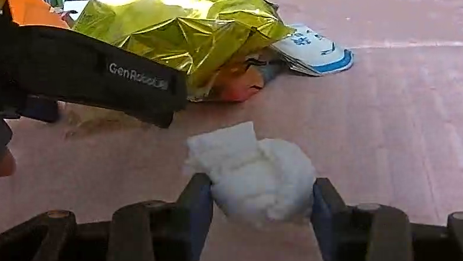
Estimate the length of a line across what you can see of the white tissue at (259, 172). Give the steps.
Physical span ≈ 3.0 cm
Opposite edges: (212, 181), (312, 164)
Apparent span = √((312 − 212)² + (181 − 164)²) = 101 px
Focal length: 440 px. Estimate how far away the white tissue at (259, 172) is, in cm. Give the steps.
Depth = focal length × physical span ÷ apparent span = 440 × 3.0 ÷ 101 = 13.1 cm
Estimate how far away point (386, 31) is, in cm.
41.7
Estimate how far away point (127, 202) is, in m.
0.204
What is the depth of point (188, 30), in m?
0.264
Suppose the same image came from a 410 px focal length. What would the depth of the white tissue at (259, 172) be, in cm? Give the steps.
Depth = focal length × physical span ÷ apparent span = 410 × 3.0 ÷ 101 = 12.2 cm
